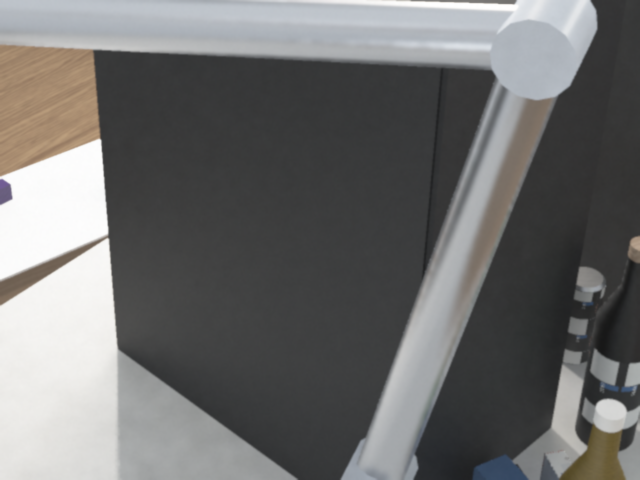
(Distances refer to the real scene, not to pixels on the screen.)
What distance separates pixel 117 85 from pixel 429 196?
0.471 m

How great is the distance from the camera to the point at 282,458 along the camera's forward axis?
5.503 ft

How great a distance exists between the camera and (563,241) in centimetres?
154.0

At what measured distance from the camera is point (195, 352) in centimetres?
171.7

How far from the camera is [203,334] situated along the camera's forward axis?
168.5 centimetres

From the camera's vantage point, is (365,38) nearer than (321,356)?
Yes

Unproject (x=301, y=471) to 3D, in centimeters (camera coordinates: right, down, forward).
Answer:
(-2.3, 28.3, 165.9)

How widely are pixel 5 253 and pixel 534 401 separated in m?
1.394

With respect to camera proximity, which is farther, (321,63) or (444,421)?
(444,421)

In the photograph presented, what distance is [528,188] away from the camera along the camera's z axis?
1419 mm

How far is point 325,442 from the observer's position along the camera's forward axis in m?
1.594

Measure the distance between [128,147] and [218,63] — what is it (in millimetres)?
241

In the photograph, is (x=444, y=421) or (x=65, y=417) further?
(x=65, y=417)

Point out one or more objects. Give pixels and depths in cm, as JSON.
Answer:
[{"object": "can", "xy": [584, 315], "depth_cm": 180.3}]

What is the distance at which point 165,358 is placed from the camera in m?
1.778

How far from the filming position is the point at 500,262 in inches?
56.90

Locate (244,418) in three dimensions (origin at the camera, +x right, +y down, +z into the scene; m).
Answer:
(-0.094, 0.223, 1.701)

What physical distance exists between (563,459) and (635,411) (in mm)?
137
